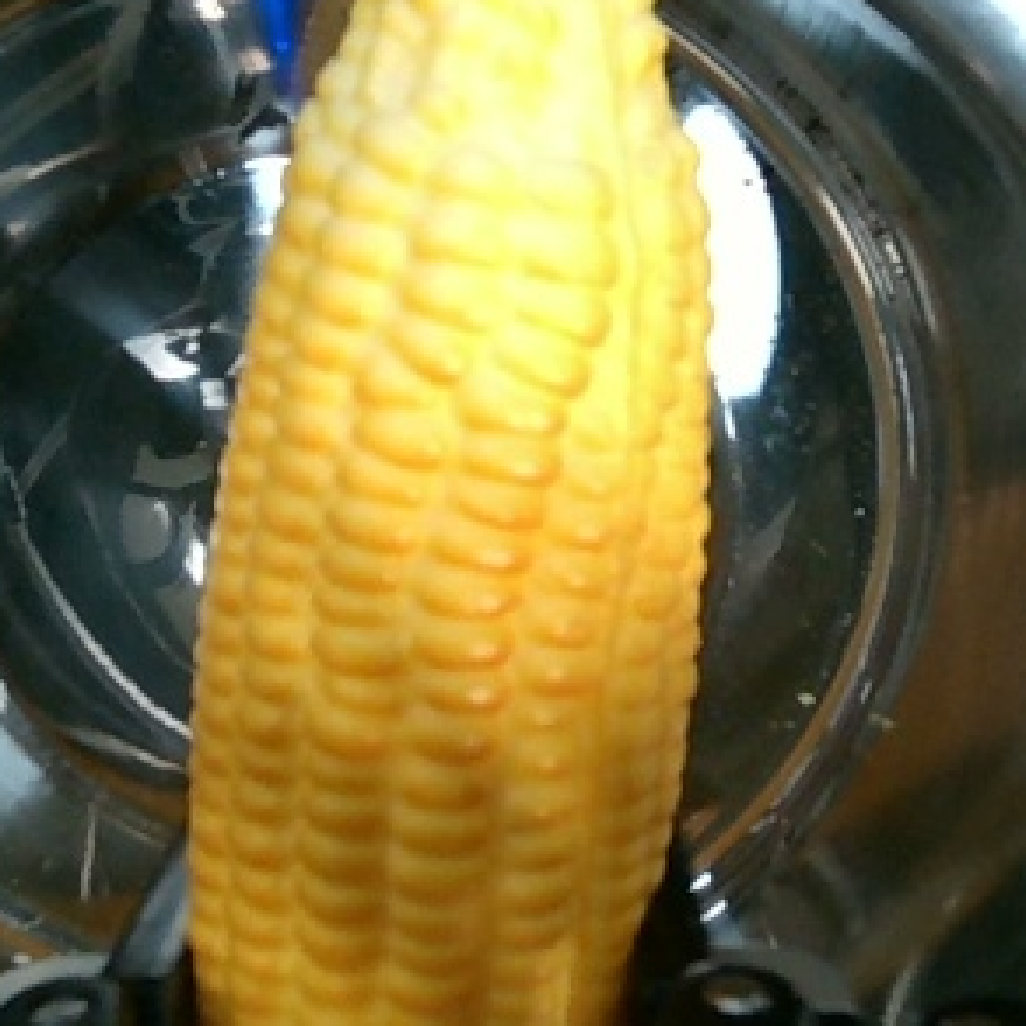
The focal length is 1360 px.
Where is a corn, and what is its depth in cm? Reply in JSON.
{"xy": [467, 411], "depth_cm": 11.0}
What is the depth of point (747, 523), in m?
0.22
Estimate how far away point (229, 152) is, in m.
0.21
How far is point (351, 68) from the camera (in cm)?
11.3
